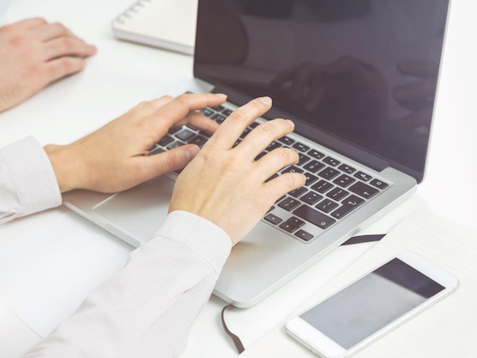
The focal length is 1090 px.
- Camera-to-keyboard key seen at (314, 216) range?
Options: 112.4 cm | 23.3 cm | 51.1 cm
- 112.4 cm
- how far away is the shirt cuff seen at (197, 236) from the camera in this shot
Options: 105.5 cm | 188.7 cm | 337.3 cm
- 105.5 cm
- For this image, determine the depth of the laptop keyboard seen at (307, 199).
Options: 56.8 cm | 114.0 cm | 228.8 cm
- 114.0 cm
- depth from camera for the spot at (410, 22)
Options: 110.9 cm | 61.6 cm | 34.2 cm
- 110.9 cm
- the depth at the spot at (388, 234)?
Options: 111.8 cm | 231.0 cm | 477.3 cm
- 111.8 cm
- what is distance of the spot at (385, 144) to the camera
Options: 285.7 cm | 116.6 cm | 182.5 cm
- 116.6 cm
